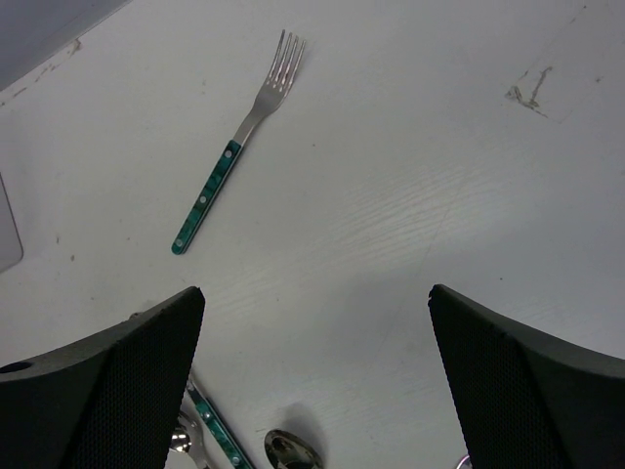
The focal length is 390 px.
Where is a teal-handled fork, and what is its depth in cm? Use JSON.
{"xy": [278, 82], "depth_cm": 33.2}
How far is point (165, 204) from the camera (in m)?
0.361
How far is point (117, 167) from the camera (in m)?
0.376
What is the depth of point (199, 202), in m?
0.341
